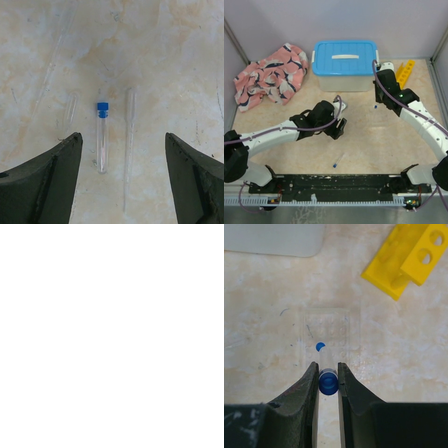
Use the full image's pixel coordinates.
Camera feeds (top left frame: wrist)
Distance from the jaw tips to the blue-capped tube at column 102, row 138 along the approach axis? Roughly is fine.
About 0.05 m, forward only.
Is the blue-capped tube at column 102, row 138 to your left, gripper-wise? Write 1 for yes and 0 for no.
1
